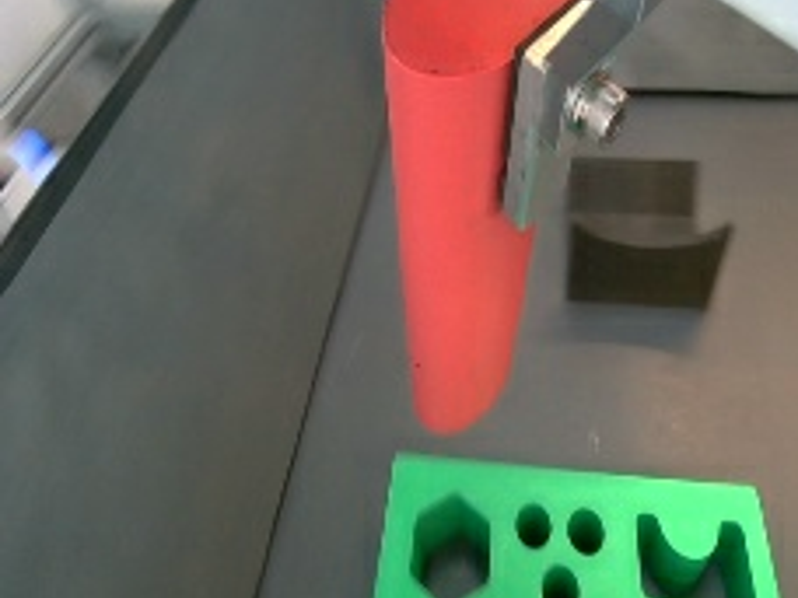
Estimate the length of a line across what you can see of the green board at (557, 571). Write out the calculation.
True span ≈ 22.7 cm
Edges: (379, 571), (771, 571)
Apparent span = 771 − 379 = 392 px
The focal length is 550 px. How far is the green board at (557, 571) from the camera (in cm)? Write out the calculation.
Depth = focal length × true span ÷ apparent span = 550 × 22.7 ÷ 392 = 31.8 cm
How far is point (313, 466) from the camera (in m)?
0.43
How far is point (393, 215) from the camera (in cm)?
56.4
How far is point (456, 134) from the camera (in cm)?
12.5
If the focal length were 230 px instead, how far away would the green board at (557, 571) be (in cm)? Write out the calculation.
Depth = focal length × true span ÷ apparent span = 230 × 22.7 ÷ 392 = 13.3 cm
